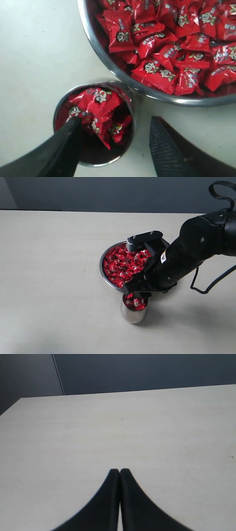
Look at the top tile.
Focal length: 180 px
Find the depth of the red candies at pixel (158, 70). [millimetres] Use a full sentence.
From the viewpoint of this photo, the red candies at pixel (158, 70) is 192 mm away.

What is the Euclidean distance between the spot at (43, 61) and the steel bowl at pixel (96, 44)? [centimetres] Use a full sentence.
The estimated distance from the steel bowl at pixel (96, 44) to the spot at (43, 61) is 9 cm.

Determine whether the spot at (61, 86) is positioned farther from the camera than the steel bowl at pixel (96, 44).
yes

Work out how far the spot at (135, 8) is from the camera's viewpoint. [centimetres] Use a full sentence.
Relative to the camera, the spot at (135, 8) sits at a depth of 19 cm.

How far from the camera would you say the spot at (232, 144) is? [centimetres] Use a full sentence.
From the viewpoint of this photo, the spot at (232, 144) is 20 cm away.

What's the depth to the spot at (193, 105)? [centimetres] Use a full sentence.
The distance from the camera to the spot at (193, 105) is 17 cm.

